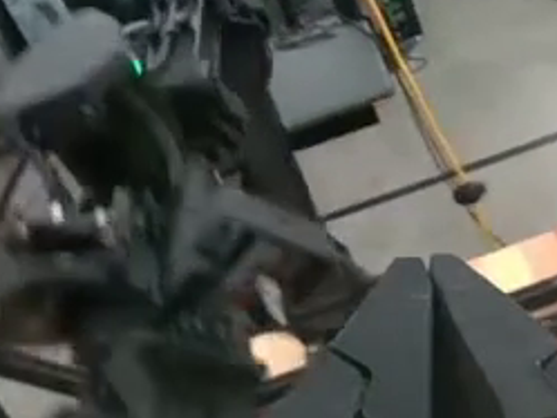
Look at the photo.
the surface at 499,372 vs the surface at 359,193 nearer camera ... surface at 499,372
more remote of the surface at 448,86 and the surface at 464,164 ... surface at 448,86
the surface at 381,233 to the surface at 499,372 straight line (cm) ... 265
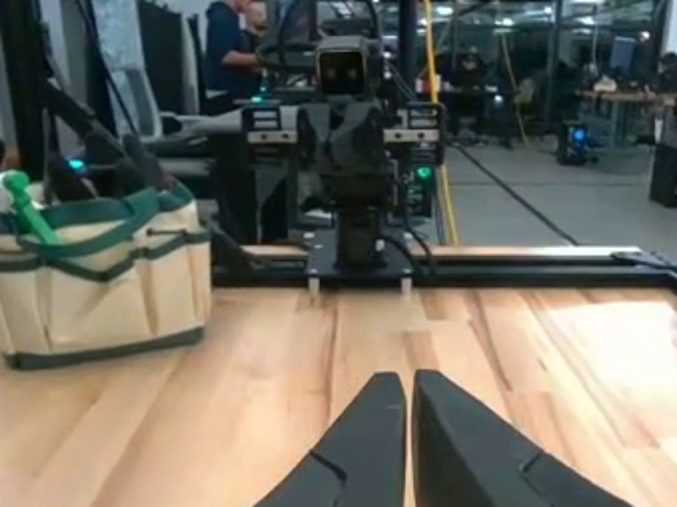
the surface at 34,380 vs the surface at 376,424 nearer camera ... surface at 376,424
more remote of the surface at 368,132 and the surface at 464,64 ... surface at 464,64
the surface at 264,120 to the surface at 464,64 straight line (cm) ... 614
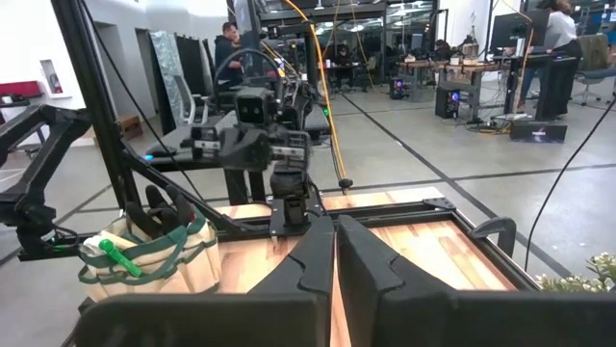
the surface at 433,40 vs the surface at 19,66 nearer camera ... surface at 19,66
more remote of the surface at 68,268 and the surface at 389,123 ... surface at 389,123
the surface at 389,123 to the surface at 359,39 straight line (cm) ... 224
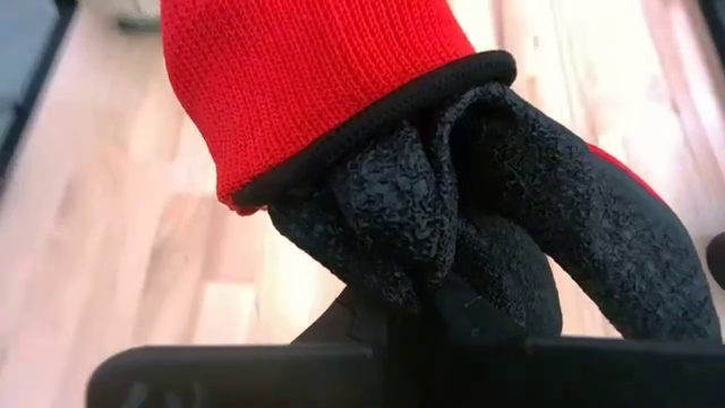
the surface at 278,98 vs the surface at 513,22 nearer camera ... surface at 278,98
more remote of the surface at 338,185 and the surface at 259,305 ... surface at 259,305
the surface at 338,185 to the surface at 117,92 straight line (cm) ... 39
